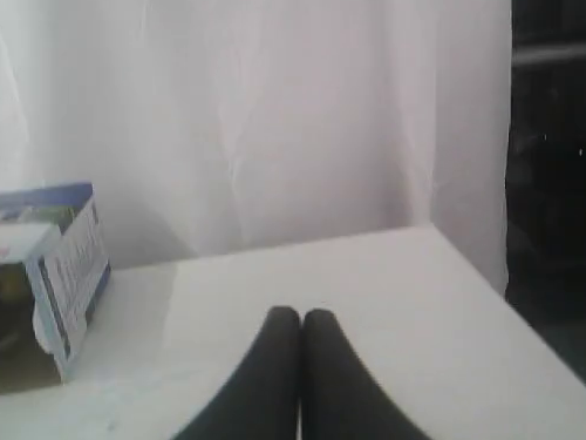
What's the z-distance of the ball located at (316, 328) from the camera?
Ball not visible.
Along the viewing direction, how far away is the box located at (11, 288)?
Roughly 20.3 inches.
